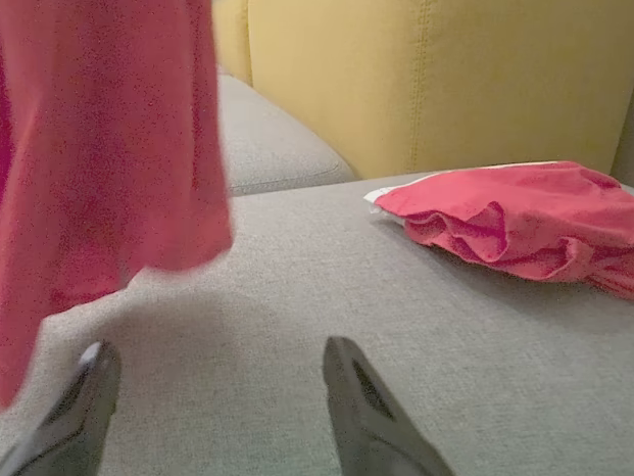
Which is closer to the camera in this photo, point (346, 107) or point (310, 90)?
point (346, 107)

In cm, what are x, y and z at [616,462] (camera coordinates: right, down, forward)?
(11.6, 8.8, 20.9)

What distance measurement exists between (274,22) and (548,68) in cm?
77.5

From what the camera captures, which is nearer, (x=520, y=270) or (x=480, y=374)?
(x=480, y=374)

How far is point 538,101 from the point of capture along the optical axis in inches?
26.48

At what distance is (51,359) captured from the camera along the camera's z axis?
0.24 meters

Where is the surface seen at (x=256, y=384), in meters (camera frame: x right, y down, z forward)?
(-0.028, 0.069, 0.232)

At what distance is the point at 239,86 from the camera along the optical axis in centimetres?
129.5

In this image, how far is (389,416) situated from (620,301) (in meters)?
0.27

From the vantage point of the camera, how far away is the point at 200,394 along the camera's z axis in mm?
224

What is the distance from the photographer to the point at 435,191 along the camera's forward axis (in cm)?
35.9

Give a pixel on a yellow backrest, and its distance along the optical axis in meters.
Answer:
[438, 32], 0.623 meters

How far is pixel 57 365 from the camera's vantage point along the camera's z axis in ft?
0.78

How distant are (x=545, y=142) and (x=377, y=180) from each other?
0.917ft

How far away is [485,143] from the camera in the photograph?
67.3 centimetres

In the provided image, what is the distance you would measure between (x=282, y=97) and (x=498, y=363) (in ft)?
3.51

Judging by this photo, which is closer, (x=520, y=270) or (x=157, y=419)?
(x=157, y=419)

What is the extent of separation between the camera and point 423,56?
25.11 inches
